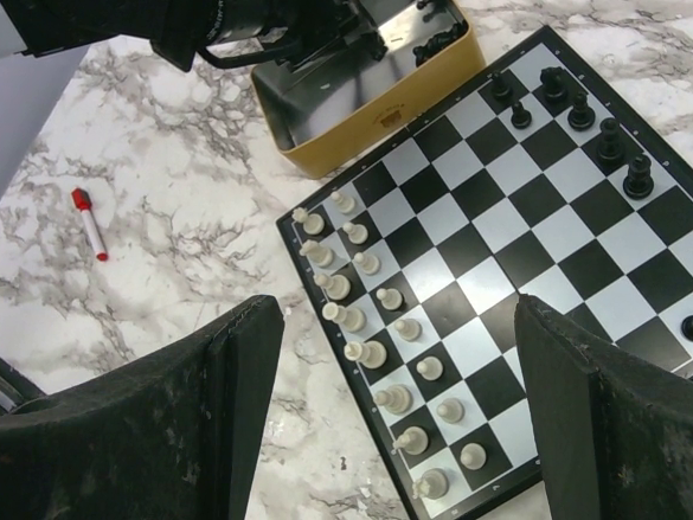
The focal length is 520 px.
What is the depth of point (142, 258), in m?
0.52
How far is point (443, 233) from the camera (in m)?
0.39
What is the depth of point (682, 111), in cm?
37.2
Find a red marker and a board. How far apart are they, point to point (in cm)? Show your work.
Red marker: at (81, 198), depth ≈ 57.1 cm
Board: at (496, 212), depth ≈ 38.1 cm
Difference in the image plane ≈ 43.5 cm
Depth difference = 57.1 − 38.1 = 19.0 cm
Total distance = √(difference in the image plane² + depth difference²) = √(43.5² + 19.0²) = 47.5 cm
